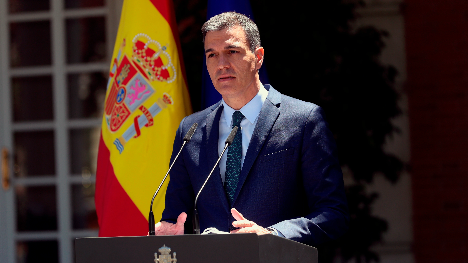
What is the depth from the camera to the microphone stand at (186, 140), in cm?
749.2
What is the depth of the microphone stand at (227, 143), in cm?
746.7
